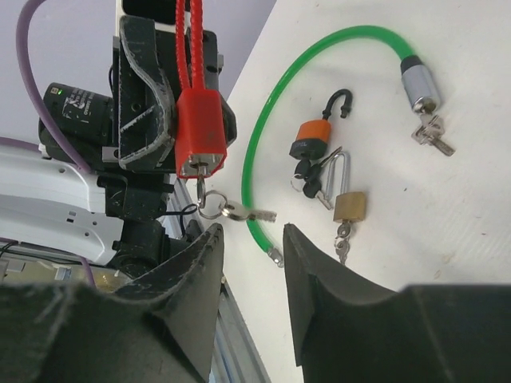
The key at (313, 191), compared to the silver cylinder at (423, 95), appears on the left side in the image.
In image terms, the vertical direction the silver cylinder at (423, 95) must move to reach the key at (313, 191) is down.
